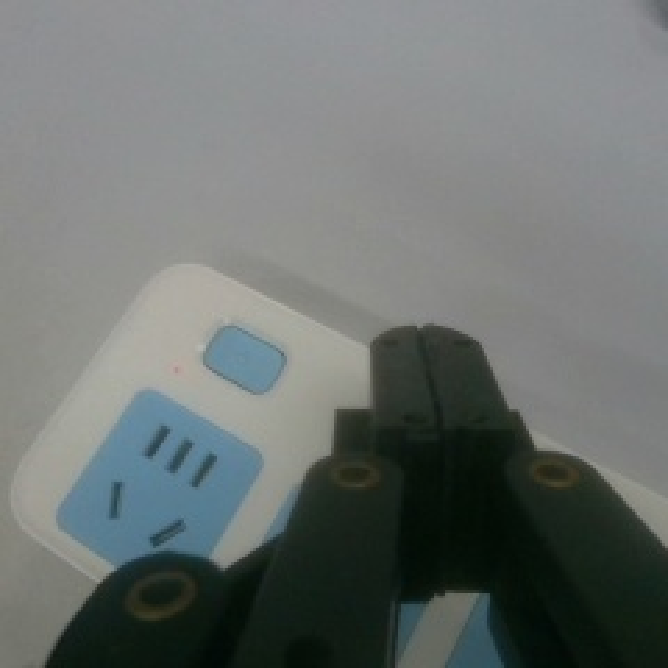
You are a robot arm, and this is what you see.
After the wrist spins the camera 180 degrees about its viewing axis, where does the power strip located at (185, 438) appear, right or left?
Right.
Would lifting the power strip located at (185, 438) straight up in the picture leave it on the right side of the image?
No.
